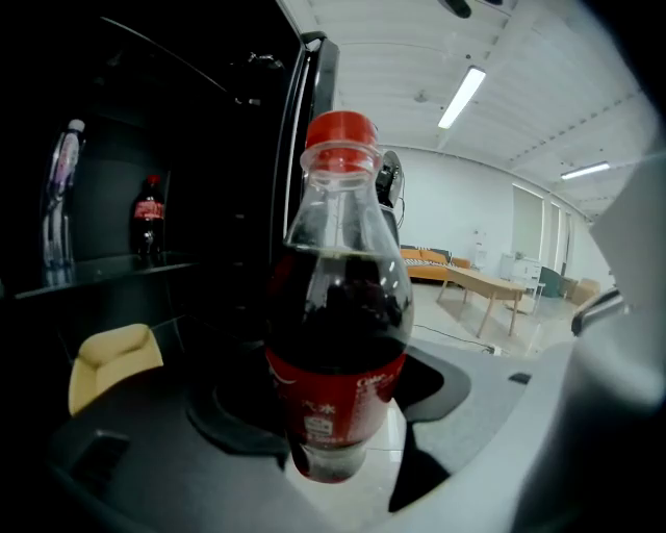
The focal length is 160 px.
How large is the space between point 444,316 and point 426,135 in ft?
10.760

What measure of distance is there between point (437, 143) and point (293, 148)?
12.644 ft

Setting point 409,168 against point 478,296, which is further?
point 409,168

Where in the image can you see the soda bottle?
(335, 313)

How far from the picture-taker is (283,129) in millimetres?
176

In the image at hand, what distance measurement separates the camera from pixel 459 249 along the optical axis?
8.772 ft

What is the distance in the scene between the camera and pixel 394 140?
2.566 meters

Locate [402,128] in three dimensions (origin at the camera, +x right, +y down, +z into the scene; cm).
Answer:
(132.0, -258.1, 226.2)

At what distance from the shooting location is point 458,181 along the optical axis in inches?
97.91

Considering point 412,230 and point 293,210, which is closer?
point 293,210

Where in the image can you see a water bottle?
(61, 168)

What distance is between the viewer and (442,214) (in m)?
2.676

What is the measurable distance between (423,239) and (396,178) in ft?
7.100

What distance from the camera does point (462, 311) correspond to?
142.8cm

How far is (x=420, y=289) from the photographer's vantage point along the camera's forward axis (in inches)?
85.49

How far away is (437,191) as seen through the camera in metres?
2.629

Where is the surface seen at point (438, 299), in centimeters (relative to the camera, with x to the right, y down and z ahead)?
(136.6, 43.6, 177.3)

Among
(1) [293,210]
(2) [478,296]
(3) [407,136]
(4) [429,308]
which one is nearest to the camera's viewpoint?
(1) [293,210]

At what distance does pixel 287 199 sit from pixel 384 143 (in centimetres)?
358.6
